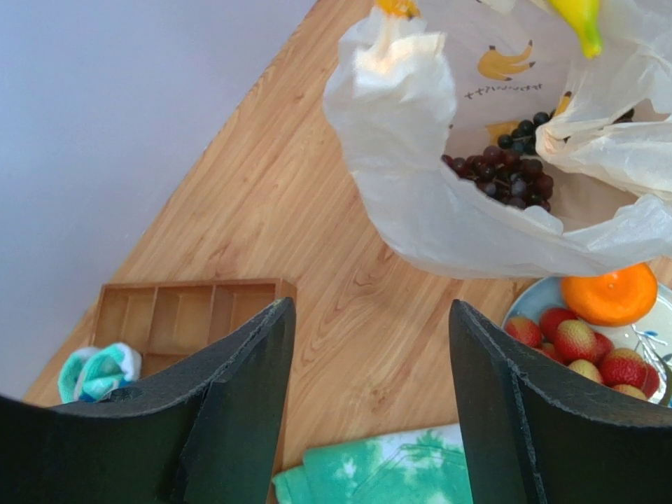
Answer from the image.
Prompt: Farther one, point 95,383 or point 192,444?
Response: Point 95,383, I'd say.

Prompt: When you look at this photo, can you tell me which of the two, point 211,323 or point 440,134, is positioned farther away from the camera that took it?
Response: I'd go with point 211,323.

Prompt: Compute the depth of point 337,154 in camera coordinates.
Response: About 63.6 centimetres from the camera.

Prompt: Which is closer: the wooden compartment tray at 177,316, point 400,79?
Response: The nearer one is point 400,79.

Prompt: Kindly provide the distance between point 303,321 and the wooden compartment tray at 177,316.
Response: My estimate is 18.0 centimetres.

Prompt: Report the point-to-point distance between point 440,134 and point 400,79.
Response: About 4.2 centimetres, straight-line.

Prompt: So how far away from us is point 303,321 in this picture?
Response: Estimated at 56.9 centimetres.

